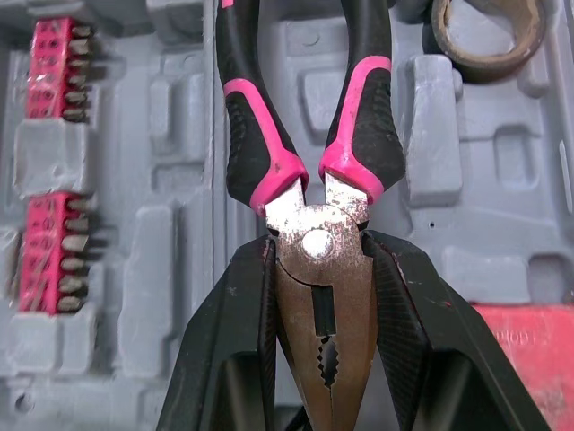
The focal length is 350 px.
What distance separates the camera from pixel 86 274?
13.8cm

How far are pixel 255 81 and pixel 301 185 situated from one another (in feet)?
0.12

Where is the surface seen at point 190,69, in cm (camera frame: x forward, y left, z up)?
(14.6, 4.1, 6.1)

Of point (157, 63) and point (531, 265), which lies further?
point (157, 63)

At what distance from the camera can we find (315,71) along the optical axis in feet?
0.46

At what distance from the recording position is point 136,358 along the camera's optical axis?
0.415 feet

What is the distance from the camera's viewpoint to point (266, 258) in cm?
8.3

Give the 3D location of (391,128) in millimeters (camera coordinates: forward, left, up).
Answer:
(94, -28, 23)

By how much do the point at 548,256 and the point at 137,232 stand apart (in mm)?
150

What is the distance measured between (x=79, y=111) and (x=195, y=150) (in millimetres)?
55

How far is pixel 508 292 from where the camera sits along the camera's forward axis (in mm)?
115

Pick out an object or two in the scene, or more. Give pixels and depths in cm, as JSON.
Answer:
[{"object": "pink-and-black-handled pliers", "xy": [359, 107], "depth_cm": 9.3}]

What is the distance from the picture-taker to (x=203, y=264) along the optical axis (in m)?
0.12

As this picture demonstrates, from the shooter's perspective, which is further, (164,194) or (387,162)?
(164,194)

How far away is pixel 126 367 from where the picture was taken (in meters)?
0.13

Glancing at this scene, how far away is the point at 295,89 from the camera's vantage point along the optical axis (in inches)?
5.55

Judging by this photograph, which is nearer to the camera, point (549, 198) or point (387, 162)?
point (387, 162)

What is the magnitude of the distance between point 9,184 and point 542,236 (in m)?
0.21
